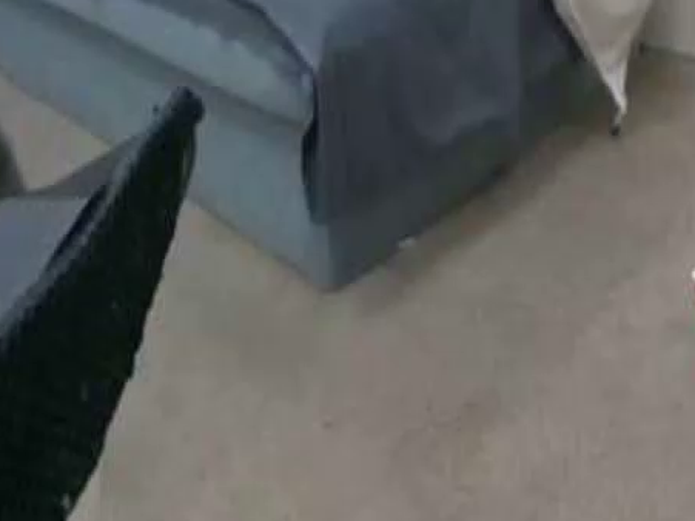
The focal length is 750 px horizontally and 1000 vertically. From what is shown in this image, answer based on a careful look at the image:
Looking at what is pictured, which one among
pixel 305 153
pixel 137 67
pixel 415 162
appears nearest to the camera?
pixel 305 153

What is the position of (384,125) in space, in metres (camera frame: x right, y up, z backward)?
(0.041, 0.108, -0.810)

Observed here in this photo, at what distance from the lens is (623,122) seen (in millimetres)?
1119

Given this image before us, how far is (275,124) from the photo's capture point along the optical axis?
0.869 meters

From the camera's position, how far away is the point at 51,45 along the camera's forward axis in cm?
133.4

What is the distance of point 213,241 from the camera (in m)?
1.037

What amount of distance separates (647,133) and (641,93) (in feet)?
0.382

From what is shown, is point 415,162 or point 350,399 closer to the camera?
point 350,399

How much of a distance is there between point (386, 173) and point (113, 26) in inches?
18.72

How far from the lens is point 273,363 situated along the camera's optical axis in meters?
0.847

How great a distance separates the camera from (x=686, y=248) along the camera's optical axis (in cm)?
87.4

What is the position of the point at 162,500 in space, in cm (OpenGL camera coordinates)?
(-16.3, -16.0, -73.4)

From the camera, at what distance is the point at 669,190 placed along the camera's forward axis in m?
0.967

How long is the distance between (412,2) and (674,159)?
458 millimetres

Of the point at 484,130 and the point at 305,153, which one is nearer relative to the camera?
the point at 305,153

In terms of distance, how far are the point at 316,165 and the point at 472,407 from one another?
23.7cm

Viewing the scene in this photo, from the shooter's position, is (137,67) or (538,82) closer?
(538,82)

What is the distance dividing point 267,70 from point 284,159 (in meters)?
0.095

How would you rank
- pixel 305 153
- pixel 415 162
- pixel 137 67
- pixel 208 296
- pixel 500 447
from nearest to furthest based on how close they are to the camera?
pixel 500 447 < pixel 305 153 < pixel 415 162 < pixel 208 296 < pixel 137 67

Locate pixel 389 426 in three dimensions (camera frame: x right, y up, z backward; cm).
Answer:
(4.2, -11.9, -74.7)

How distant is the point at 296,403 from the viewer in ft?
2.614

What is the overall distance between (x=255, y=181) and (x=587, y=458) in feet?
1.552

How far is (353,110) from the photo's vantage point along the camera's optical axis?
775mm
